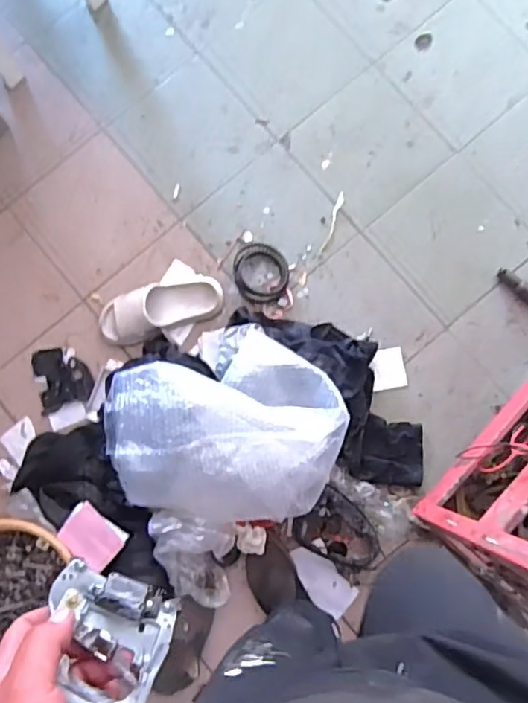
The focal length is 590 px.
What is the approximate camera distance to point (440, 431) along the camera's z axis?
1361 millimetres

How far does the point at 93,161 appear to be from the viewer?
1458 millimetres

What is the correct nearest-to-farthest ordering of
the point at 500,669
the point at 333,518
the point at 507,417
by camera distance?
the point at 500,669 < the point at 507,417 < the point at 333,518

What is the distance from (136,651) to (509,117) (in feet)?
4.78

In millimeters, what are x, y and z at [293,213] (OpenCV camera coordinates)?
(67, -324, 1441)

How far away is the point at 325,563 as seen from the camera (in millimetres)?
1301

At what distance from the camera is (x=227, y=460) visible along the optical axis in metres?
1.18

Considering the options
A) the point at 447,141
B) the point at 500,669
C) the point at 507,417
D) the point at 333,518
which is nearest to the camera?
the point at 500,669

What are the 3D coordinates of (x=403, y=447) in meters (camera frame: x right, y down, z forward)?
(0.312, 0.223, 1.337)

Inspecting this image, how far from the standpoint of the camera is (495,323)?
138.3 cm

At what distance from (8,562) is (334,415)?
2.524ft

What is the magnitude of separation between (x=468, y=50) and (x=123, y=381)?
1141mm

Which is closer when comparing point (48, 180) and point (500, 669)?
point (500, 669)

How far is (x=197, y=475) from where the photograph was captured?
1.18 metres

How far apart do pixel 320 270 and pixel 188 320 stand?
0.33 meters

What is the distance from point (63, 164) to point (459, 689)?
137.5 centimetres

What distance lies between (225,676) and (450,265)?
105.3cm

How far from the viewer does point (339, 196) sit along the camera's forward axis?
1.43 metres

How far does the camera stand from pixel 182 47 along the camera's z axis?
1.49 metres

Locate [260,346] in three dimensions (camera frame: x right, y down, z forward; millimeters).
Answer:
(-9, -5, 1242)

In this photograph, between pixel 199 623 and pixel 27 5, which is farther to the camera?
pixel 27 5

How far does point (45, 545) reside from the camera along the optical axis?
125.9 cm

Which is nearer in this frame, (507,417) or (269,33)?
(507,417)
